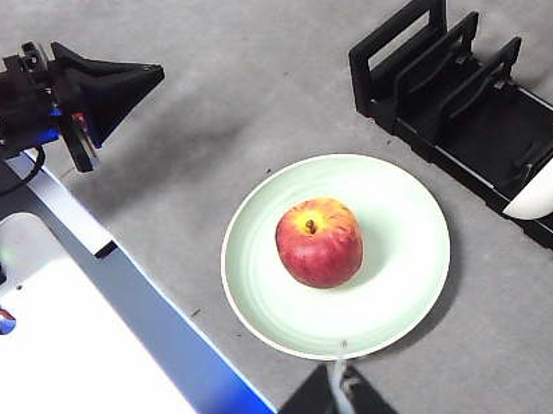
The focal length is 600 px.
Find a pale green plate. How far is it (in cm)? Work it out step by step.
Position in the image: (367, 312)
Endpoints: (221, 256), (449, 256)
Span in pixels = 449 - 221 = 228 px
Actual span ≈ 19.7 cm
Depth = focal length × actual span / span in pixels = 600 × 19.7 / 228 = 51.8 cm
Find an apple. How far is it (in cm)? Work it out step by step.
Position in the image: (319, 237)
Endpoints: (319, 197), (319, 287)
Span in pixels = 287 - 197 = 90 px
Actual span ≈ 7.4 cm
Depth = focal length × actual span / span in pixels = 600 × 7.4 / 90 = 49.3 cm
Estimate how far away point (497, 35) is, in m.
0.635
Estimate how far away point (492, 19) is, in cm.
64.5
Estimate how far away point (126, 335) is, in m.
0.535
